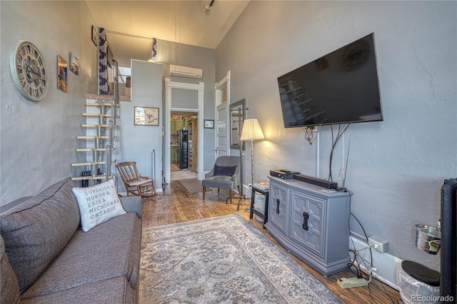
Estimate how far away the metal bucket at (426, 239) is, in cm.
126.0
